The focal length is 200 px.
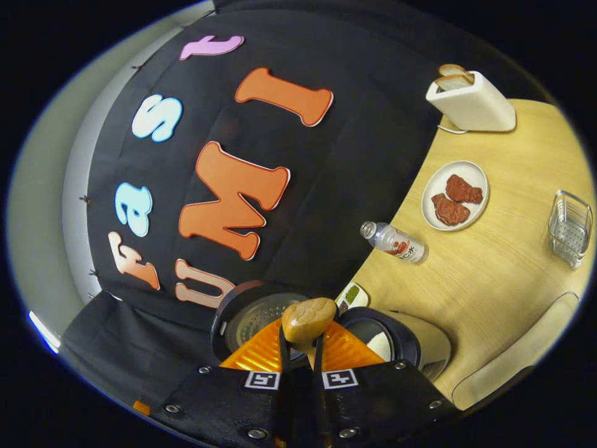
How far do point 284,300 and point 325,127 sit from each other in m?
0.541

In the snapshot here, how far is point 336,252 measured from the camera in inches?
27.26

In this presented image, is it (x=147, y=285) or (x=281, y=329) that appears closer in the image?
(x=281, y=329)

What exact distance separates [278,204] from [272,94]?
0.404m

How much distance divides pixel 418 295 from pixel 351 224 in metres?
0.351

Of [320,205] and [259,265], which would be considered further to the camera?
[259,265]

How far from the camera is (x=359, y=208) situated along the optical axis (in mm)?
633

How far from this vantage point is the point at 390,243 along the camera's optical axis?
38.7 cm

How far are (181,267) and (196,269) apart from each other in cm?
7.8

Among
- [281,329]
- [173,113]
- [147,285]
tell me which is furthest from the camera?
[147,285]

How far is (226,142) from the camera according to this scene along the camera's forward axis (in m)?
0.537

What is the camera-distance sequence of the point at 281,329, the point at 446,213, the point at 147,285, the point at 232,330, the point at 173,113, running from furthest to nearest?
the point at 147,285 > the point at 173,113 > the point at 446,213 > the point at 232,330 > the point at 281,329

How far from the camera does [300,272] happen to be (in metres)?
0.722

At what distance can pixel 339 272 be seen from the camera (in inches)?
28.59

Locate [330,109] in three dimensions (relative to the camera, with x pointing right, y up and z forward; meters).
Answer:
(0.098, 0.400, 0.507)

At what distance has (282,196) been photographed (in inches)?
24.05

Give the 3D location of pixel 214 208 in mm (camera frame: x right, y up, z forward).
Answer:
(-275, 61, 609)

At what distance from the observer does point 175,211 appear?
2.002 ft

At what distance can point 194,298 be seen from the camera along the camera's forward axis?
2.596 ft

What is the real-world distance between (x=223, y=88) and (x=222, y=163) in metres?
0.305

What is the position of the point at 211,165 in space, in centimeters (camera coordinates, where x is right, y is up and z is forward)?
(-27.5, 21.2, 55.7)

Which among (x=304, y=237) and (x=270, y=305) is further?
(x=304, y=237)

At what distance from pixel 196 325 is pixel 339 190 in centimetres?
105.7
